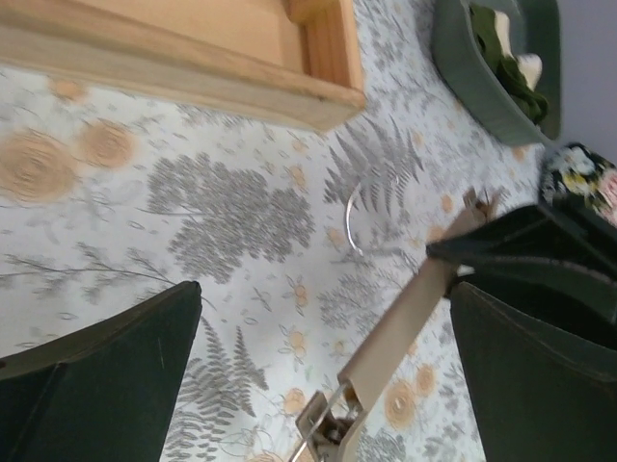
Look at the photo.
The point at 154,198 and the point at 322,327: distance, in cm?
15.7 centimetres

Need depth of the point at 312,387 from the camera. In cm, please.
31.2 centimetres

Let me check the distance from the point at 105,174 to the point at 439,156. In cm, please.
35.6 centimetres

